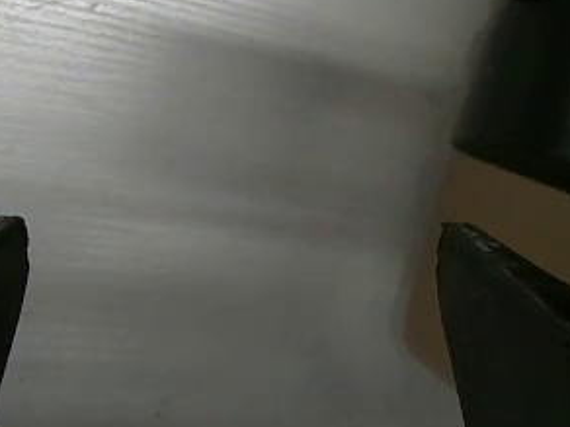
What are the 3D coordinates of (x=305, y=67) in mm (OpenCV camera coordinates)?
(6, -42, 220)

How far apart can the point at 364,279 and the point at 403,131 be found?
4.7 centimetres

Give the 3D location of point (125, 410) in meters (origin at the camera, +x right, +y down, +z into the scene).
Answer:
(-0.045, 0.055, 0.219)

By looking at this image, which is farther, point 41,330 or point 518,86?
point 41,330

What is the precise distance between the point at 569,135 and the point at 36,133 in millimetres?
155

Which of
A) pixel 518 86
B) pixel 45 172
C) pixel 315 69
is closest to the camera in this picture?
pixel 518 86

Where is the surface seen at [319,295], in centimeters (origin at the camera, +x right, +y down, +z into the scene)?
(1.0, 2.4, 23.3)

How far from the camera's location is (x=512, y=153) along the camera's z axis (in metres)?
0.08

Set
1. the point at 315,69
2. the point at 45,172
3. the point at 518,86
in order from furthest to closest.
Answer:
the point at 315,69 > the point at 45,172 > the point at 518,86

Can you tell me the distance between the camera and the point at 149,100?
0.21 m

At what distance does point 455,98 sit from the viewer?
23.8cm

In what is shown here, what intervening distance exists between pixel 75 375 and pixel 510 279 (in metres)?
0.14

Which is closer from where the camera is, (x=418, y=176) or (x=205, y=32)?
(x=205, y=32)

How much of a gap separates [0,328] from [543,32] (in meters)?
0.10

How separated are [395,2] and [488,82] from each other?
0.497 ft

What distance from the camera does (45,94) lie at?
0.20 metres

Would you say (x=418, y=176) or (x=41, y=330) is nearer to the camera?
(x=41, y=330)

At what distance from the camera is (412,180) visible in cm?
23.8

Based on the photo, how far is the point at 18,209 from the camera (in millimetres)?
200

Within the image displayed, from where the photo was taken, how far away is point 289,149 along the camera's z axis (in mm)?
222

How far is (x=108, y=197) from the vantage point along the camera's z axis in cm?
20.7

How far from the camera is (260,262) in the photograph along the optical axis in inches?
8.86

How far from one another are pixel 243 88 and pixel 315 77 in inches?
0.87
